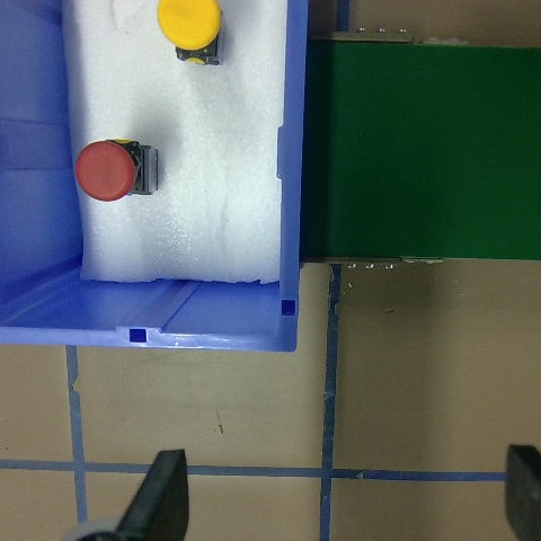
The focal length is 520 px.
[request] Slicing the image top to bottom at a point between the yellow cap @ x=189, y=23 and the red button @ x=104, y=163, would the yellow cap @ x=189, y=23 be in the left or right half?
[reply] right
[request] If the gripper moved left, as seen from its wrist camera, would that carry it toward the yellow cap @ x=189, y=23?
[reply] yes
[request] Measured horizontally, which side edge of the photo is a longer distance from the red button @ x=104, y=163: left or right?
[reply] right
